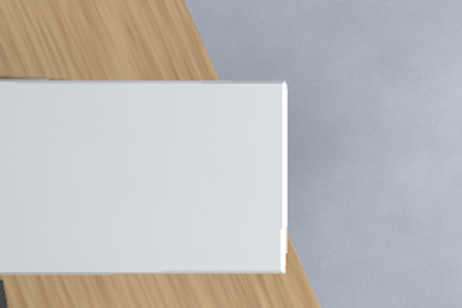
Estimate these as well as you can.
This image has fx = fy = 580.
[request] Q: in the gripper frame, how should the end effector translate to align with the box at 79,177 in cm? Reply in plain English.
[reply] 5.2 cm to the left and 0.1 cm up, then it's aligned.
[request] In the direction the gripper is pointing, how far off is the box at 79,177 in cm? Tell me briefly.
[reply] I'd say 4.9 cm.
